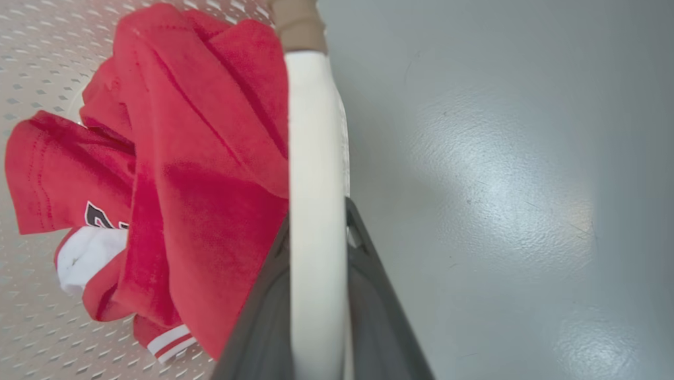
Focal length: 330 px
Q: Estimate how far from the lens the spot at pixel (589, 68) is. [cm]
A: 17.9 cm
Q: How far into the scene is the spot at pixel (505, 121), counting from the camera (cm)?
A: 19.1 cm
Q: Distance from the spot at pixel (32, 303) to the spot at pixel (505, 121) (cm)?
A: 32.8 cm
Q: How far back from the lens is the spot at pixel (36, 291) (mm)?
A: 205 mm
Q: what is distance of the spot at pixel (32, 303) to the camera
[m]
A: 0.202 m
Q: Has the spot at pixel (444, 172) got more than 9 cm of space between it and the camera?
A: yes
